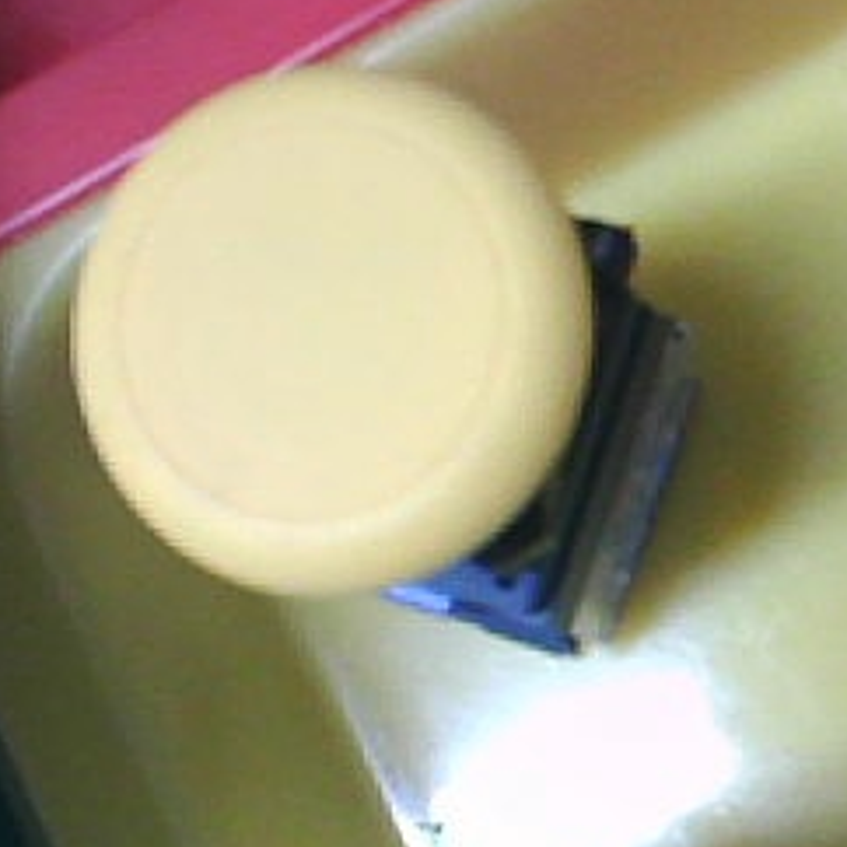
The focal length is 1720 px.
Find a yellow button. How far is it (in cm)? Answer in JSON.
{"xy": [334, 309], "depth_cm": 12.2}
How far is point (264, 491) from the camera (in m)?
0.123
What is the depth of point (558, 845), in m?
0.197
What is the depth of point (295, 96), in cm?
12.3
